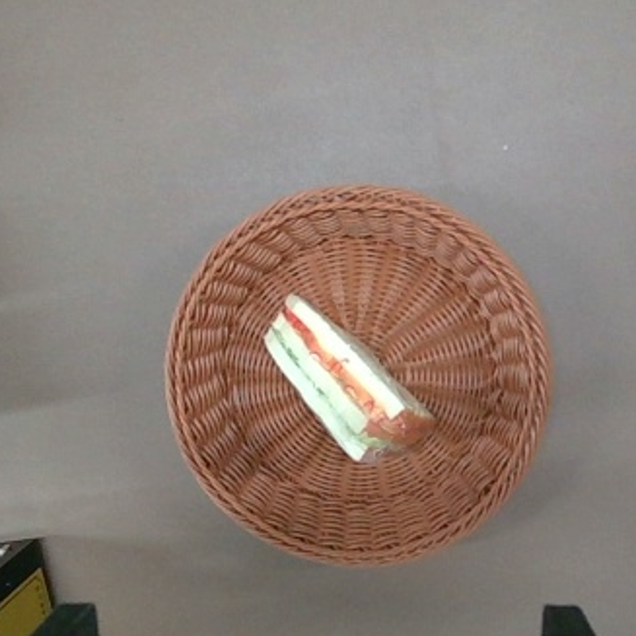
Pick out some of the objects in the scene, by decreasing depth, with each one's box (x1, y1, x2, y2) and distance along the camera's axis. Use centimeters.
brown wicker basket: [165, 187, 550, 566], 60.6 cm
wrapped sandwich: [265, 296, 436, 461], 51.9 cm

